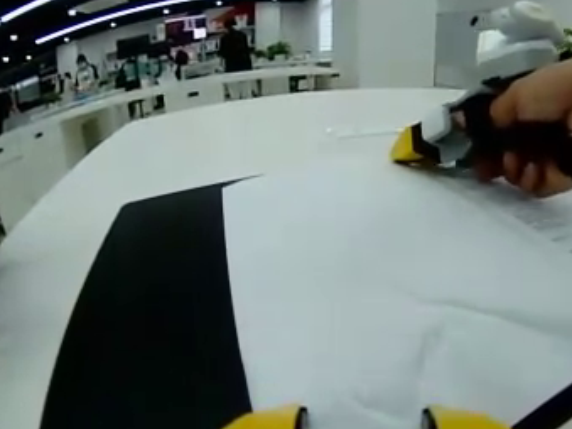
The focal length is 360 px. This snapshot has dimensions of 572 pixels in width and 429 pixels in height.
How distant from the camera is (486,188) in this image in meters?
0.264

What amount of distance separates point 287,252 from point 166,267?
8.3cm

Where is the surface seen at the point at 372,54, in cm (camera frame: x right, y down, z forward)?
(62.8, -129.6, 259.3)

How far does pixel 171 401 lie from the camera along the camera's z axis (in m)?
0.130

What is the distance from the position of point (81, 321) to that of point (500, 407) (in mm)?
220

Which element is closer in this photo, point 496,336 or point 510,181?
point 496,336

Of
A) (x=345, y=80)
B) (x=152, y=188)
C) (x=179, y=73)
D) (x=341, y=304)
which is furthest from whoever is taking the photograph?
(x=179, y=73)

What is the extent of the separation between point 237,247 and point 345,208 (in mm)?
85

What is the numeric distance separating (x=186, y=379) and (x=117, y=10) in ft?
24.405

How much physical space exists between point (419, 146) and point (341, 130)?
238 millimetres

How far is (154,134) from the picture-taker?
0.686m

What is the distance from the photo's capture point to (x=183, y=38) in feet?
14.641

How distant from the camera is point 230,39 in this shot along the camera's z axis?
4.190m

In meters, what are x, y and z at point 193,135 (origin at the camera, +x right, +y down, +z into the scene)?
(-0.166, -0.137, 0.600)

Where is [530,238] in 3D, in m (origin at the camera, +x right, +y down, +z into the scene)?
(0.155, 0.013, 0.188)

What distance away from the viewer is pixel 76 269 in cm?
24.0

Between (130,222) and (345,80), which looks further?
(345,80)

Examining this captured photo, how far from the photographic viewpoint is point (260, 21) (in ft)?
21.032

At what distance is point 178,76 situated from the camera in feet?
12.362

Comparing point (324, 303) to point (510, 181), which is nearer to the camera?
point (324, 303)

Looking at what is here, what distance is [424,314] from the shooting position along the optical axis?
0.149 meters

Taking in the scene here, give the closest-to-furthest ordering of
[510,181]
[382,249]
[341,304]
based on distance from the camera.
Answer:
[341,304] → [382,249] → [510,181]

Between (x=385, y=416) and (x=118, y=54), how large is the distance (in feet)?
20.185
